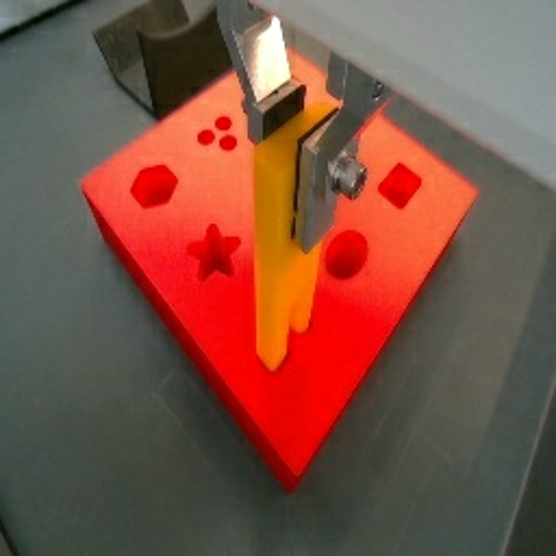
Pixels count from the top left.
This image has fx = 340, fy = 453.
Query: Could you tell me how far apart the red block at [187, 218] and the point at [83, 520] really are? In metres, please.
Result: 0.164 m
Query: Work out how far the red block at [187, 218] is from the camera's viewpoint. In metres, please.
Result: 0.255 m
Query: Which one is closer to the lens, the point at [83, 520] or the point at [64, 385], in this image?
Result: the point at [83, 520]
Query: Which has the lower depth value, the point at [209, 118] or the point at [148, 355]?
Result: the point at [148, 355]
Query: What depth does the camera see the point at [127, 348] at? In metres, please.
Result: 0.262 m
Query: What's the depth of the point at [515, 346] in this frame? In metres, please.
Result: 0.278 m
